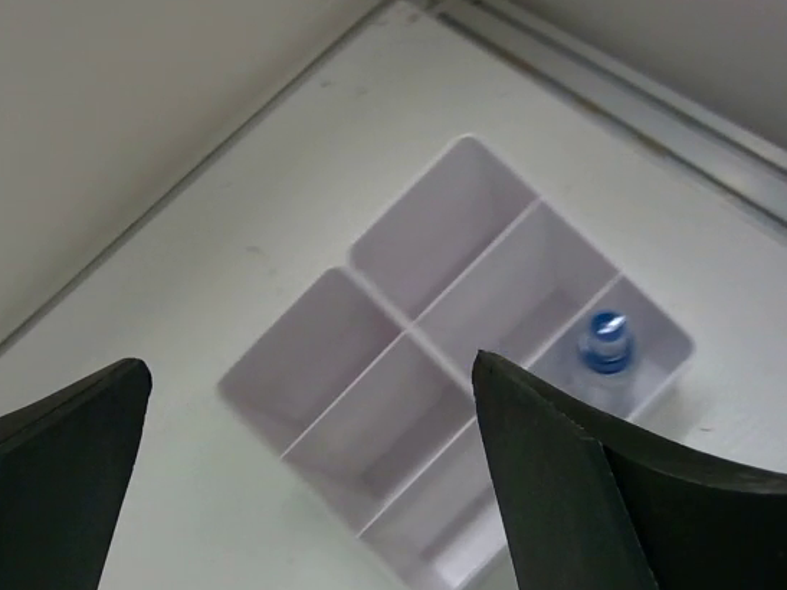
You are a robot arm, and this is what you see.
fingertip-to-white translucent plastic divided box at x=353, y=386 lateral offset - 1.8 centimetres right
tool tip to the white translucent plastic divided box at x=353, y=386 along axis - 7.1 centimetres
